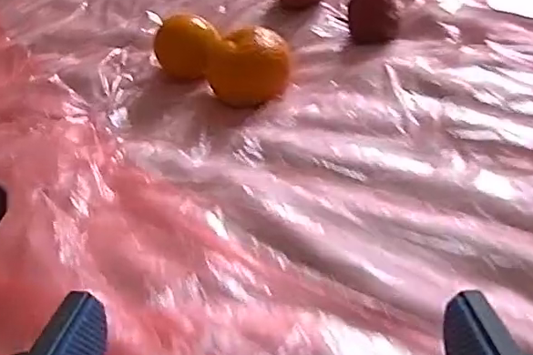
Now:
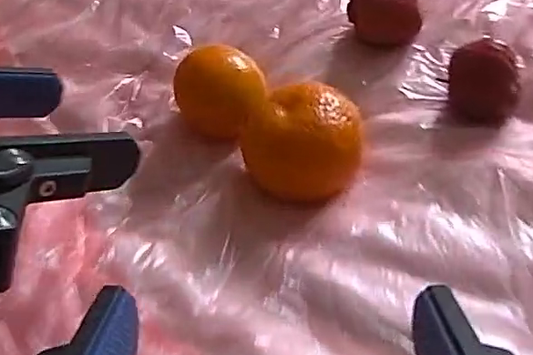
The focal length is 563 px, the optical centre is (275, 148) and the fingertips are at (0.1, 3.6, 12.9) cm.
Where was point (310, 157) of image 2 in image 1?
[255, 69]
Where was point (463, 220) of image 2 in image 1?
[364, 97]
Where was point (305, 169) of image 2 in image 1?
[252, 79]
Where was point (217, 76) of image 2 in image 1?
[185, 30]
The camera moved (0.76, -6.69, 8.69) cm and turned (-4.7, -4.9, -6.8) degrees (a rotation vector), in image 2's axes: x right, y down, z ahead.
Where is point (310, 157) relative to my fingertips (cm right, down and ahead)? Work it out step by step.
Same point in image 1: (255, 69)
Lens distortion: small
Corrected for the turn = (255, 69) rotated by (4.7, 4.9, 6.8) degrees = (316, 22)
Parallax in y = 22 - 157 = -135 px
Pixels from centre = 22 - 148 = -126 px
Depth = (focal length * move down - pixels from centre * move ahead) / parallax = (563 * (-6.69) - (-126) * 8.69) / (-135) = (-3766.47 - (-1094.94)) / (-135) = -2671.53 / (-135) = 19.8 cm
Right of the camera = (x - centre x) * depth / focal length = (310 - 275) * 19.8 / 563 = 1.2 cm
Down from the camera = (y - centre y) * depth / focal length = (157 - 148) * 19.8 / 563 = 0.3 cm
Offset = (right, down, depth) - fingertips = (1.2, 0.3, 19.8) - (0.1, 3.6, 12.9) = (1.1, -3.3, 6.9) cm
Between the fingers? no
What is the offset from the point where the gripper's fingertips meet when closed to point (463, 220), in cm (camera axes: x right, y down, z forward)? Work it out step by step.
Same point in image 1: (364, 97)
Lens distortion: small
Corrected for the turn = (364, 97) rotated by (4.7, 4.9, 6.8) degrees = (424, 63)
Parallax in y = 63 - 220 = -157 px
Pixels from centre = 63 - 148 = -85 px
Depth = (focal length * move down - pixels from centre * move ahead) / parallax = (563 * (-6.69) - (-85) * 8.69) / (-157) = (-3766.47 - (-738.65)) / (-157) = -3027.82 / (-157) = 19.3 cm
Right of the camera: about 6.8 cm
Down from the camera: about 2.6 cm
Offset = (right, down, depth) - fingertips = (6.8, 2.6, 19.3) - (0.1, 3.6, 12.9) = (6.7, -1.0, 6.4) cm
Between the fingers? no
